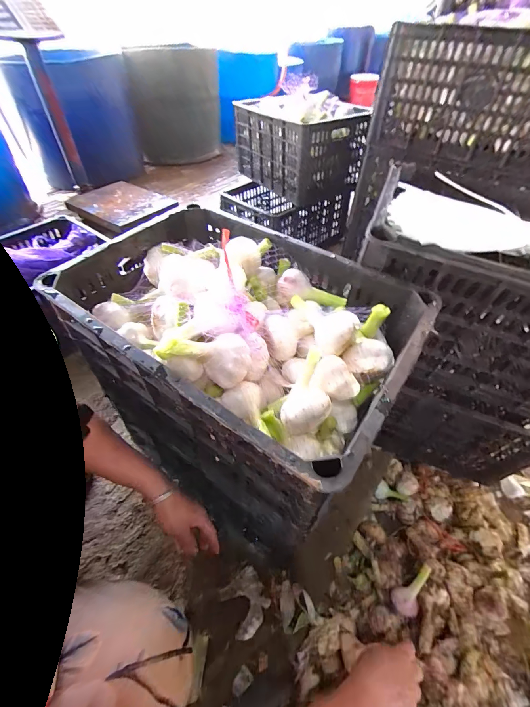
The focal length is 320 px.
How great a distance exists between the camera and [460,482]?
0.710 m

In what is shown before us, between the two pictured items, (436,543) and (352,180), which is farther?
(352,180)

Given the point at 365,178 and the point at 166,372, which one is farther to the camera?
the point at 365,178

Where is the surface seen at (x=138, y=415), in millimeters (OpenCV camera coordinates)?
(-227, 111, 566)

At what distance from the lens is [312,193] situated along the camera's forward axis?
105.9cm

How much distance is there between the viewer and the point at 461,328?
1.516ft

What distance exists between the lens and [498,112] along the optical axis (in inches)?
25.85

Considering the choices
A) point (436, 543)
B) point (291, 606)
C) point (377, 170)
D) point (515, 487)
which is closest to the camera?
point (291, 606)

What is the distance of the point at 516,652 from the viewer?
0.589 m

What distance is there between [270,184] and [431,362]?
0.918 m

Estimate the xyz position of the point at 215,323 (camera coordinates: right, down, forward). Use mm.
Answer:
(-56, -34, 358)

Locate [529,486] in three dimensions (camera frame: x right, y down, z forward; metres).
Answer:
(0.636, 0.320, 0.765)

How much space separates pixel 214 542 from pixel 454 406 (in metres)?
0.467

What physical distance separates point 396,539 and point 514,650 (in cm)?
26.8

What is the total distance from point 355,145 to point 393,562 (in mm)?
1122

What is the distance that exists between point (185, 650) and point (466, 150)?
39.36 inches

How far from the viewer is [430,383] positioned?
1.795 feet

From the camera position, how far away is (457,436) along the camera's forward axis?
2.048ft

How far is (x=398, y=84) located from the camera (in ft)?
2.362

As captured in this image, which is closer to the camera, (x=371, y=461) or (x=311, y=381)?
(x=311, y=381)

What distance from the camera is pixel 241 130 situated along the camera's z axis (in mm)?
1134

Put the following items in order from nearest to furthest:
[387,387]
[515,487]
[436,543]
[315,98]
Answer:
[387,387]
[436,543]
[515,487]
[315,98]

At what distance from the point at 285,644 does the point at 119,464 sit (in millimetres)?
406
